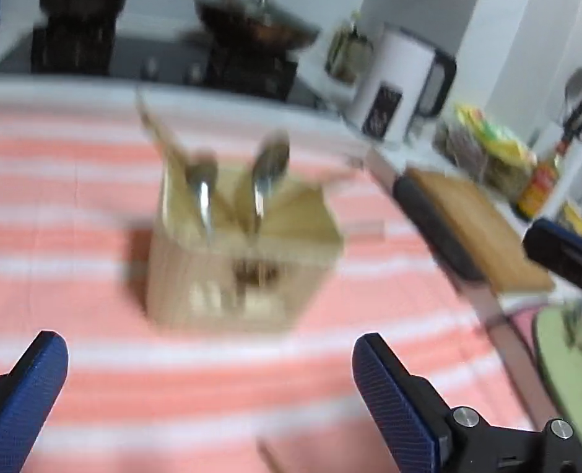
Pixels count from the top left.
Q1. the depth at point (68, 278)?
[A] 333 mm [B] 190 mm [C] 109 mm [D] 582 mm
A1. A

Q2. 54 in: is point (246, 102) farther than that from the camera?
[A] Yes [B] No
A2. B

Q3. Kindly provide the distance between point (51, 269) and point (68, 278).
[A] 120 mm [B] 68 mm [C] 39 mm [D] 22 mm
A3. D

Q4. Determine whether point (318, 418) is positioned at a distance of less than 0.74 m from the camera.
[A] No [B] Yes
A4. B

